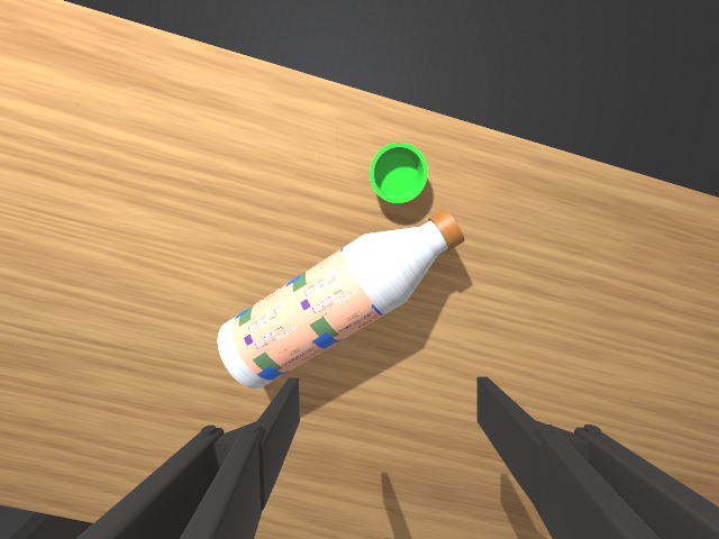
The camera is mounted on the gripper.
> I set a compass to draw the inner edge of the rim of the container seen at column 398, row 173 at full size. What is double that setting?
around 3.9 centimeters
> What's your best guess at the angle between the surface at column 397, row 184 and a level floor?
around 0°
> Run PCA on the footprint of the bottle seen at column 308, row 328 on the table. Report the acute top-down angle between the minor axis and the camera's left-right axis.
around 57°
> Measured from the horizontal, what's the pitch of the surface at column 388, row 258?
around 33°
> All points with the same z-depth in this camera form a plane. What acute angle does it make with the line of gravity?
around 76°
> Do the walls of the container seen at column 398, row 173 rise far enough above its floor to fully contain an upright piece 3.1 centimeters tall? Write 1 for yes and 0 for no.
0
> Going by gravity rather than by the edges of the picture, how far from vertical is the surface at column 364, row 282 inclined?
around 78°
